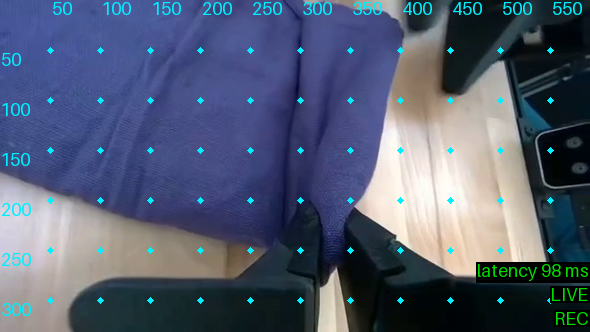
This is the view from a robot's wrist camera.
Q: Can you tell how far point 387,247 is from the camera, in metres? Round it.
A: 0.07 m.
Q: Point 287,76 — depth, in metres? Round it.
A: 0.14 m.
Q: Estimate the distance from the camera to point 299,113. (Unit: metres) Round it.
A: 0.12 m.
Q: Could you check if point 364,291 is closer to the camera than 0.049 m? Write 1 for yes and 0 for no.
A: 0
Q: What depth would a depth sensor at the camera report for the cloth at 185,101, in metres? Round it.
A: 0.12 m.
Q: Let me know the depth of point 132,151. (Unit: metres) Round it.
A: 0.10 m.
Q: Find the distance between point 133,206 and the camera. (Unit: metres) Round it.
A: 0.10 m.
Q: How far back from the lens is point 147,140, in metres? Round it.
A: 0.11 m.
